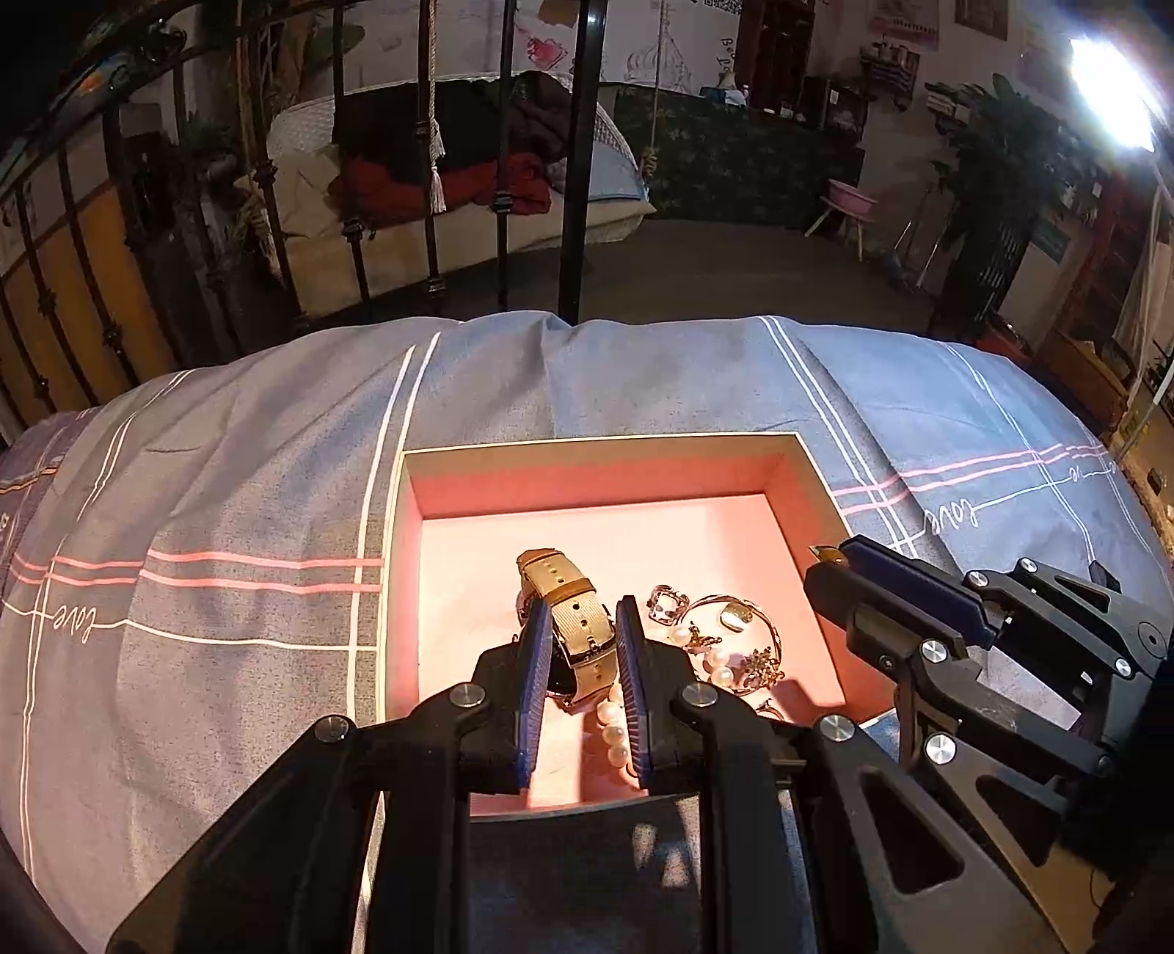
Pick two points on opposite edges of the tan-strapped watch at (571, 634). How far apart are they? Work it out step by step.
Physical size ~ 5.7 cm
Endpoints: (536, 550), (596, 693)
Apparent size = sqrt((596 - 536)**2 + (693 - 550)**2) = 155 px
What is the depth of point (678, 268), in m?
1.631
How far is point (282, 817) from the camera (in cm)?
4.2
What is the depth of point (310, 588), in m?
0.187
